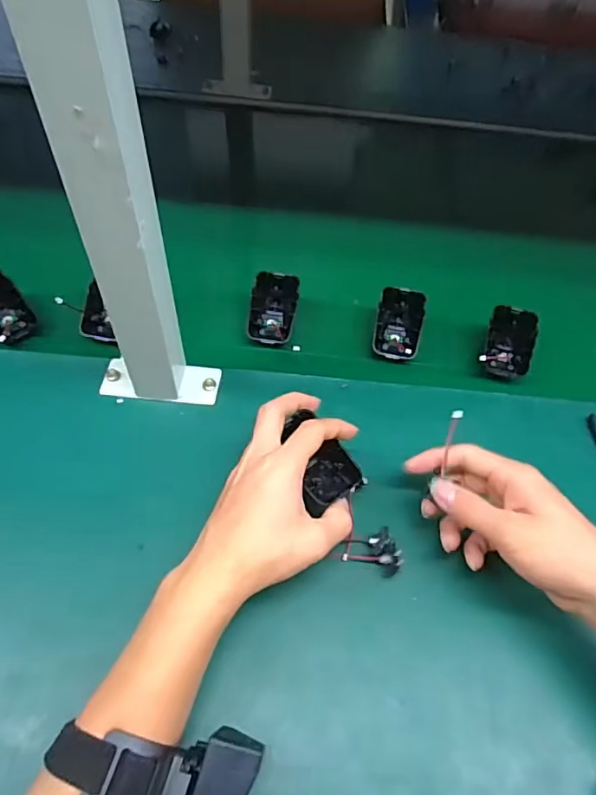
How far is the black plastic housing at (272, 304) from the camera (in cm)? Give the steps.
Endpoints: (278, 273), (266, 345)
True size ≈ 7.1 cm
Size in the image = √((278 − 266)² + (345 − 273)²) = 73 px
Focal length ≈ 530 px
Depth = focal length × true size / size in the image = 530 × 7.1 / 73 = 51.5 cm
